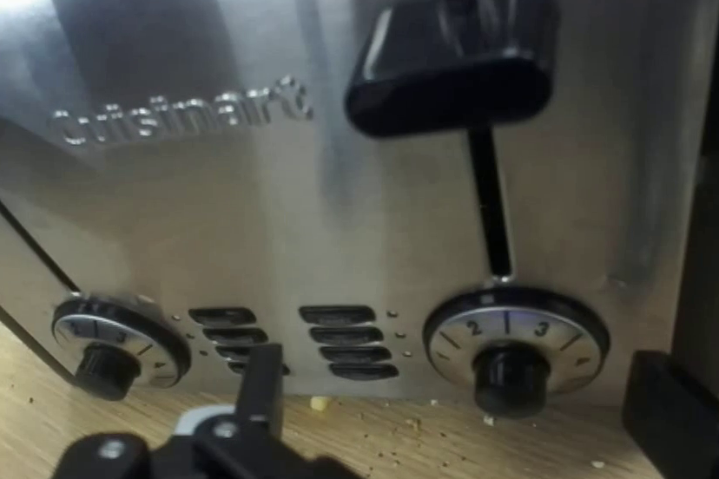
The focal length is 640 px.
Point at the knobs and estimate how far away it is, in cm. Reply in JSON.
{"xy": [511, 378], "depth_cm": 17.1}
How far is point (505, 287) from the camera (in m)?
0.167
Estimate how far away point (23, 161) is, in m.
0.171
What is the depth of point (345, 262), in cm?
17.4
